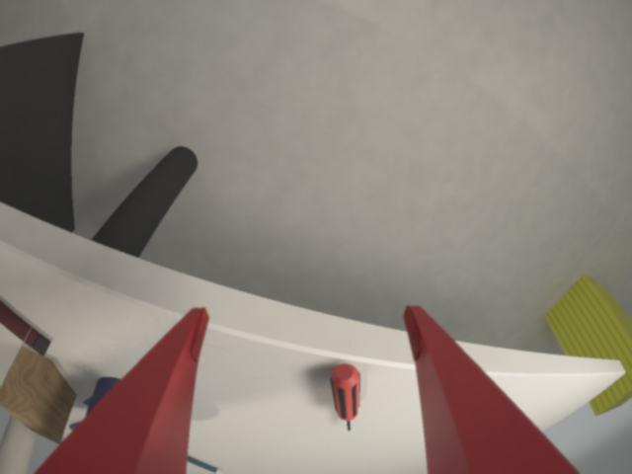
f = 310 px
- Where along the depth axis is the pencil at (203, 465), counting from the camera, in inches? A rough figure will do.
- approximately 13 in
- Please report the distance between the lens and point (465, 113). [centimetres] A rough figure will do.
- approximately 70 cm
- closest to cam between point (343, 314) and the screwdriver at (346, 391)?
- the screwdriver at (346, 391)
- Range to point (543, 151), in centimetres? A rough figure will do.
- approximately 75 cm
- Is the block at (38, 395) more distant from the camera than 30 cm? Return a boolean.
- false
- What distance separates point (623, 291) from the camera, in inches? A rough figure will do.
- approximately 50 in
